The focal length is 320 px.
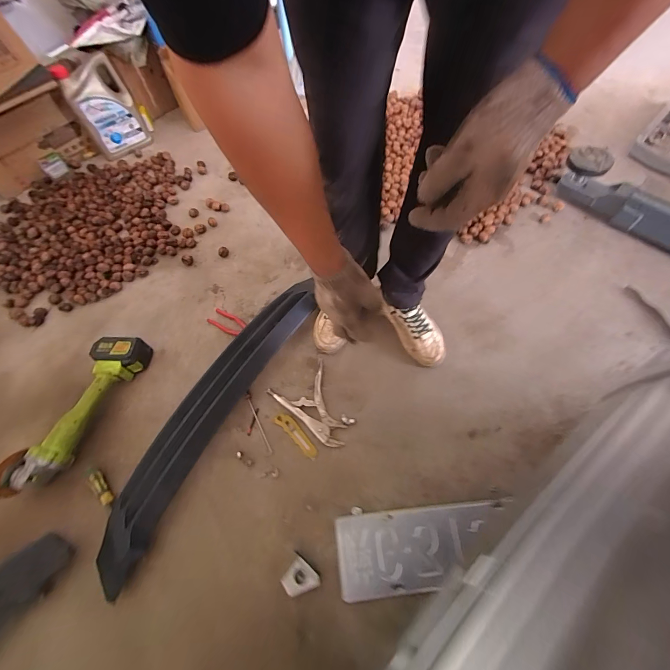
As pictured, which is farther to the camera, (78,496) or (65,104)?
(65,104)

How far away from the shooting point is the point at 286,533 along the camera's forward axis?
2.149 feet

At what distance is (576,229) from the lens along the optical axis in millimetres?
983

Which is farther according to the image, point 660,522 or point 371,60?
point 371,60

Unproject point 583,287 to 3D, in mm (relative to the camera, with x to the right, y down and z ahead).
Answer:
(710, -136, 904)

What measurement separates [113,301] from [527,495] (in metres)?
1.179

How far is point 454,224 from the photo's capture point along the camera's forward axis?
329mm

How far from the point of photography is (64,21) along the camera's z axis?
1.178m

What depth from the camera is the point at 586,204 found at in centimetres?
98.6

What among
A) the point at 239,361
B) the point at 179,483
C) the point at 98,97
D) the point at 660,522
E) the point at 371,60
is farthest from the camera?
the point at 98,97

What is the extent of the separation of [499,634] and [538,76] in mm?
413

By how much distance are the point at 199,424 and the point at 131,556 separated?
260 millimetres

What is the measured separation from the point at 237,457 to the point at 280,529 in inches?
7.11

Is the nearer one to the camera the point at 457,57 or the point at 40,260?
the point at 457,57

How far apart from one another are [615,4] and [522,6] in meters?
0.158

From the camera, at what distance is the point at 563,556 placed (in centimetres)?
22.4

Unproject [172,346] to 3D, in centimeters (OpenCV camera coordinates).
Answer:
(-45.3, 3.1, 88.1)

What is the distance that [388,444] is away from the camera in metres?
0.737

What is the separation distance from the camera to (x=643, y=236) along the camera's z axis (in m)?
0.954

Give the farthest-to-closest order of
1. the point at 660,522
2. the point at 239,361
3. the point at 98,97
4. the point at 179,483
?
the point at 98,97 > the point at 239,361 > the point at 179,483 > the point at 660,522

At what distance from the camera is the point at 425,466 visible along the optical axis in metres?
0.708

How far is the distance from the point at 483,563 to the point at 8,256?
1.497 metres

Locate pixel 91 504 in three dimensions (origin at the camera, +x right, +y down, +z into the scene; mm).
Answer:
(-541, 377, 704)
